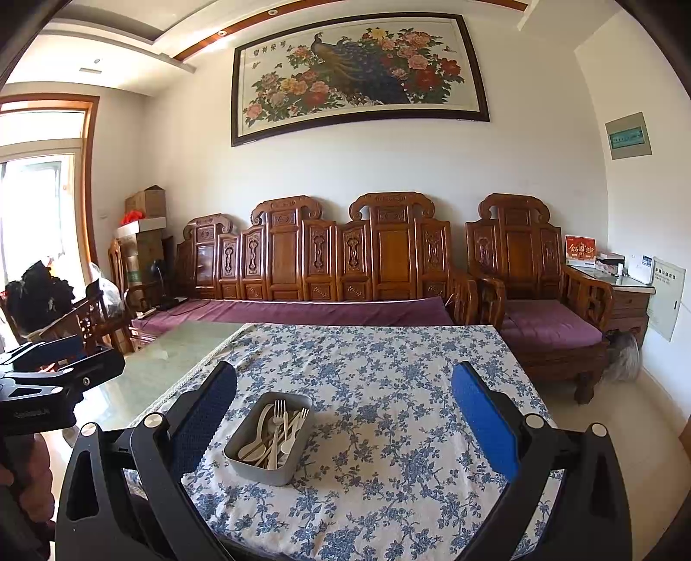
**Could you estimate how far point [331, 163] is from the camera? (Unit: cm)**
Approximately 159.0 centimetres.

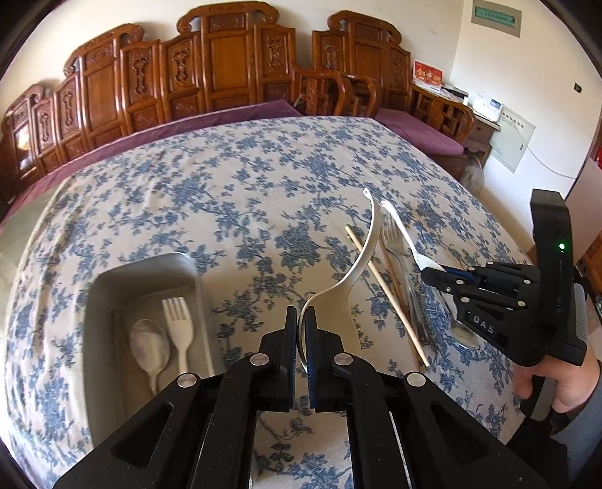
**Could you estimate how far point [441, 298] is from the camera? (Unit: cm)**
Approximately 23.7 centimetres.

